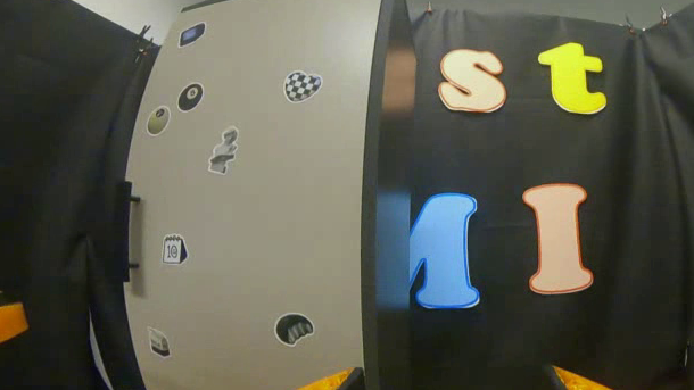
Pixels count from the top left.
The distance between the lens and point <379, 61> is 43 cm.
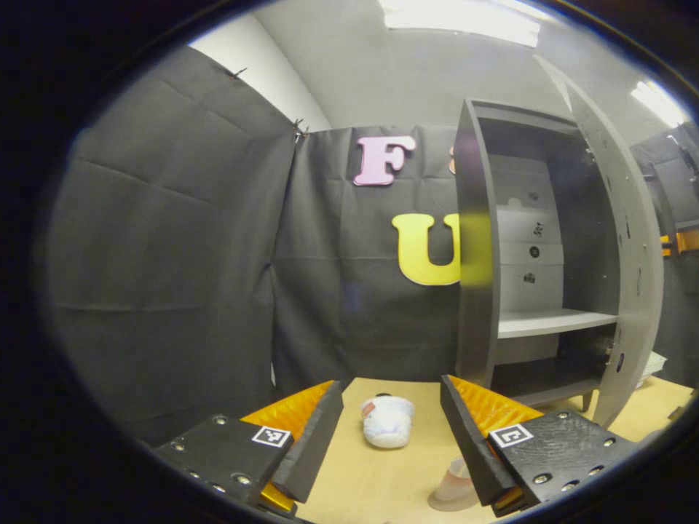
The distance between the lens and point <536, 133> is 42 cm.
